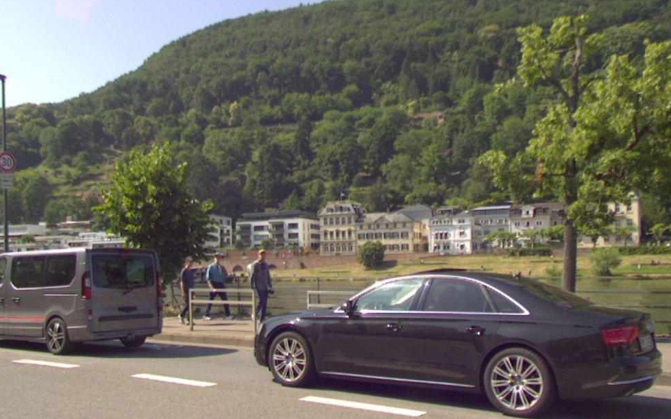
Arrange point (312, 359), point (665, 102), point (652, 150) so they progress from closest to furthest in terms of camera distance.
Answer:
point (312, 359)
point (665, 102)
point (652, 150)

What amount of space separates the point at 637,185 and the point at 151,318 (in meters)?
8.74

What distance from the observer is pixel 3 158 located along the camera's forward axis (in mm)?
20215

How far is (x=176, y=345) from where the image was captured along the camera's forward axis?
14251 mm

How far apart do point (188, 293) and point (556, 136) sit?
361 inches

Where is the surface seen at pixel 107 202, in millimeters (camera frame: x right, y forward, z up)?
(-6445, 18996, 185)

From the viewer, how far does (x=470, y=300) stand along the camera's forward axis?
28.4ft

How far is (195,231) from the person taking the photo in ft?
64.3

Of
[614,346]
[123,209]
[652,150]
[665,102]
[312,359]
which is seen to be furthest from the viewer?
[123,209]

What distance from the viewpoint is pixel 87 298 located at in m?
11.6

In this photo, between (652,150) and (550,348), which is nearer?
(550,348)

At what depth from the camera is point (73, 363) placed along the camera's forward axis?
11146 mm

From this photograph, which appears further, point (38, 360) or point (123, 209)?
point (123, 209)

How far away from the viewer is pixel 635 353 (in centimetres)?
628

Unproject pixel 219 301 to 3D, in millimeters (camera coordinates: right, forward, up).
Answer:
(-3033, 17544, -2341)

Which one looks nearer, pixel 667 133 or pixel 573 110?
pixel 667 133

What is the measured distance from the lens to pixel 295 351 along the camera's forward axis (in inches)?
339

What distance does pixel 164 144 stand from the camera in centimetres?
1939

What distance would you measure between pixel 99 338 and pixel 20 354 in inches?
87.1

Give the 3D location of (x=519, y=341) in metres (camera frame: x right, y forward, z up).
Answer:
(1.86, 7.00, -1.32)

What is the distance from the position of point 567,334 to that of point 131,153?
48.9 ft

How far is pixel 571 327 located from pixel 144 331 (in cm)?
810

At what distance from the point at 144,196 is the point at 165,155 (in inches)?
50.9
